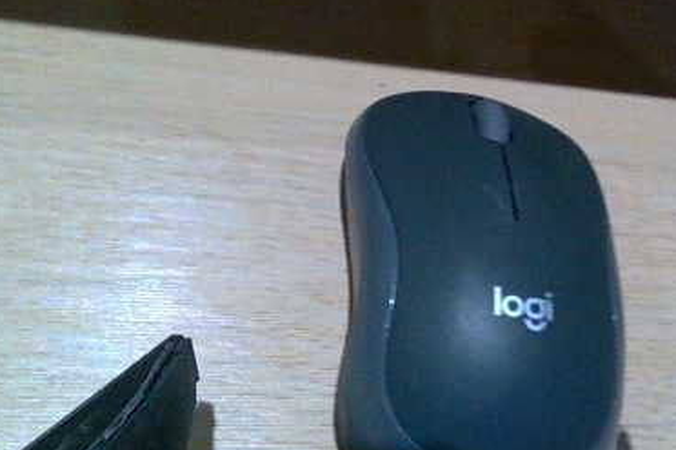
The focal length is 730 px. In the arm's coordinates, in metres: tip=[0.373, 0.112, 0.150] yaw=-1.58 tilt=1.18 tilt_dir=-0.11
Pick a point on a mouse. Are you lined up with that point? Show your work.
Mouse: at (482, 305)
Spot straight below the gripper: (448, 408)
Error right in the picture ≈ 0.005 m
Error up in the picture ≈ 0.017 m
Picture right, in the arm's axes = (cos(yaw), sin(yaw)) = (cos(-1.58), sin(-1.58)) = (-0.009, -1.000)
Picture up, in the arm's axes = (-sin(yaw), cos(yaw)) = (1.000, -0.009)
Move = error right × picture right + error up × picture up = 0.005 × (-0.009, -1.000) + 0.017 × (1.000, -0.009) = (0.017, -0.005) m
Target = tip + move = (0.373, 0.112) + (0.017, -0.005) = (0.390, 0.107) m
Length of the move = √(0.017² + (-0.005)²) = 0.018 m
Lined up (within 0.02 m)? 0.018 < 0.02, so yes
